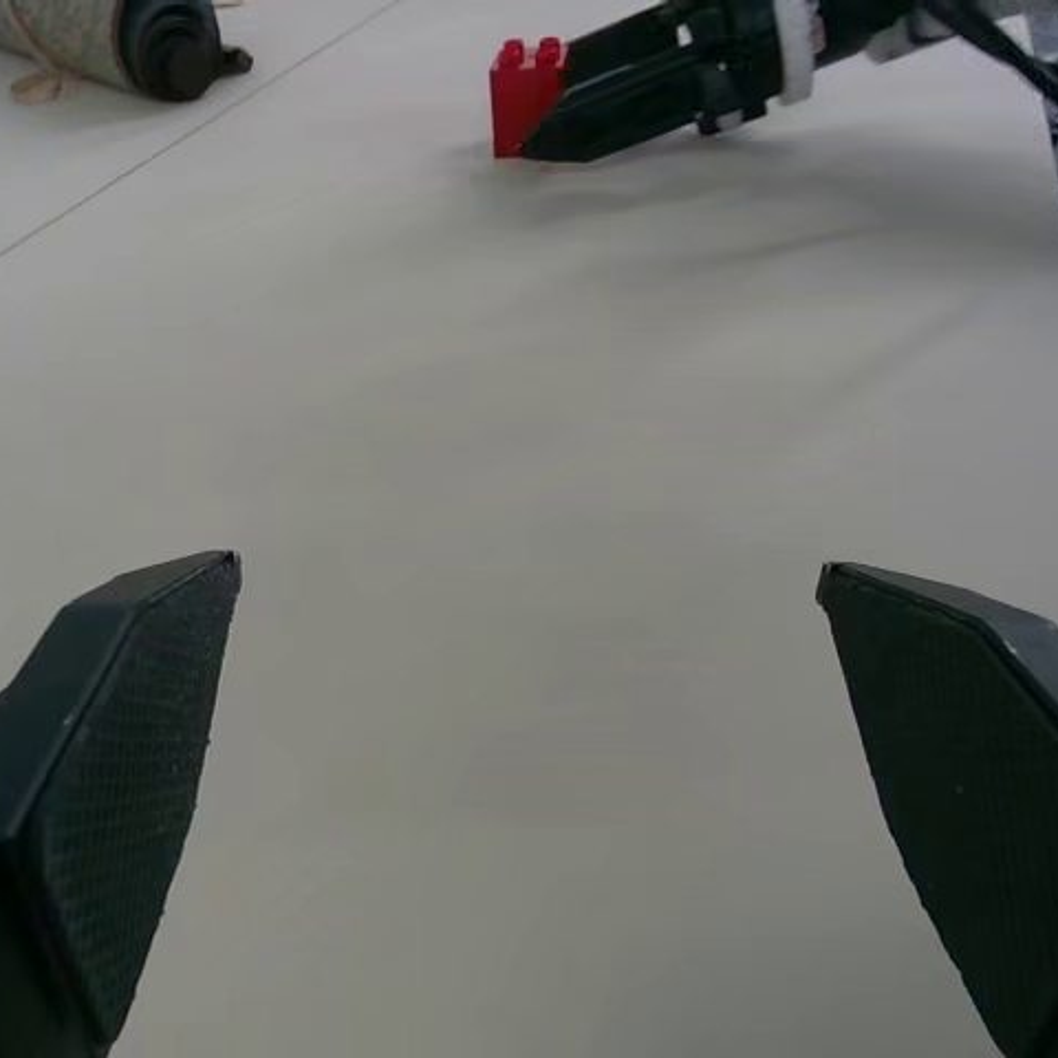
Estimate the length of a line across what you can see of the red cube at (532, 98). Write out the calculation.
Physical size ≈ 3.0 cm
Opposite edges: (490, 98), (558, 98)
Size in the image = 558 - 490 = 68 px
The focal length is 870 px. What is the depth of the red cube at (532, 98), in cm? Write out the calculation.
Distance = focal length · physical size / size in the image = 870 · 3.0 / 68 = 38.4 cm
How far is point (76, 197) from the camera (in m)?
0.420
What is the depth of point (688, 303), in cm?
28.6
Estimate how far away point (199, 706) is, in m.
0.088
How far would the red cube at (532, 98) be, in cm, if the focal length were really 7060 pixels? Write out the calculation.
Distance = focal length · physical size / size in the image = 7060 · 3.0 / 68 = 311.5 cm
